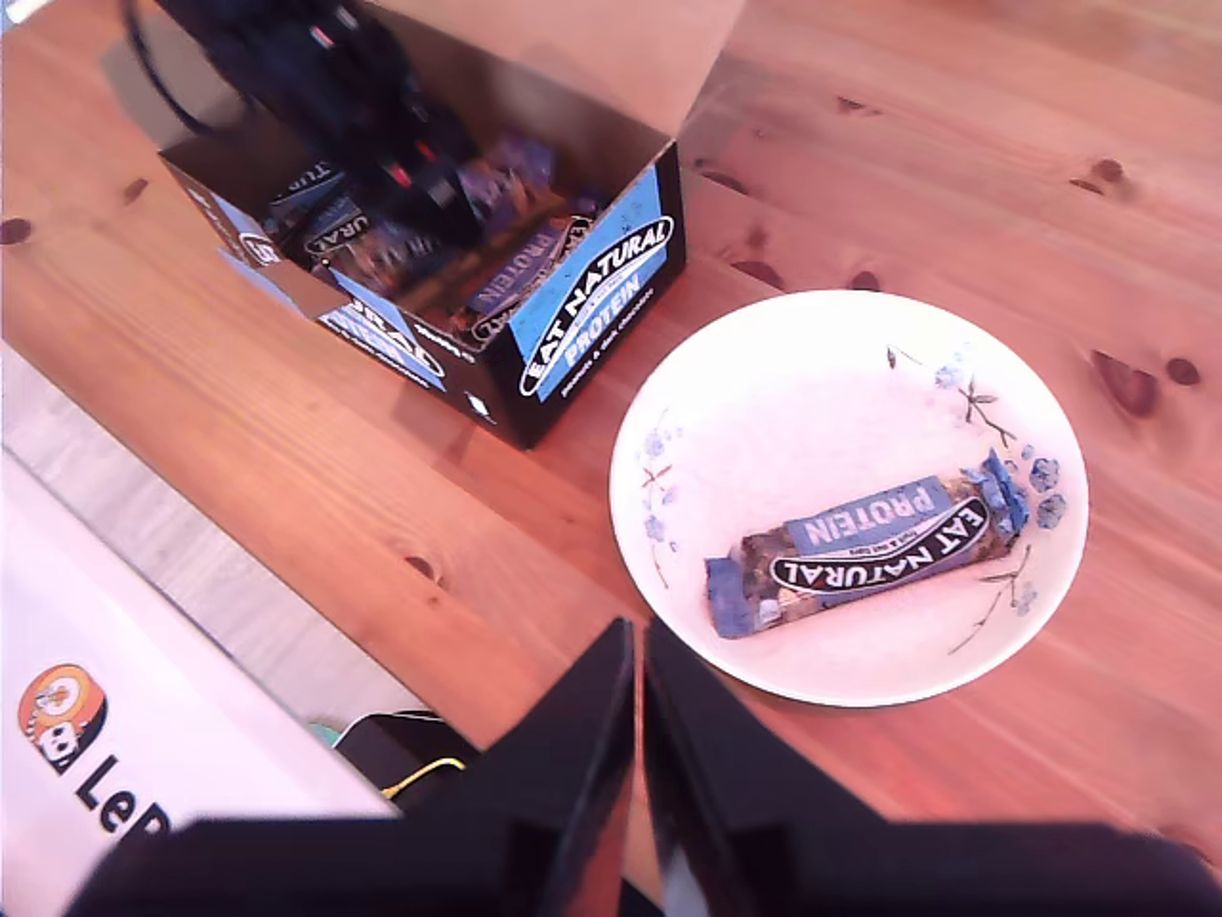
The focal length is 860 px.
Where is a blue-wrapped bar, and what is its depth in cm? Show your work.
Location: (869, 547)
Opposite edges: (708, 604), (1023, 493)
Apparent size = sqrt((1023 - 708)**2 + (604 - 493)**2) = 334 px
True size ~ 13.5 cm
Depth = focal length * true size / apparent size = 860 * 13.5 / 334 = 34.8 cm
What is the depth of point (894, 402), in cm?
40.6
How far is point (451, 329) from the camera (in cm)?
45.3
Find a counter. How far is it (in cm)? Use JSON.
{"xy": [1184, 213], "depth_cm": 44.7}
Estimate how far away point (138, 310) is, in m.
0.513
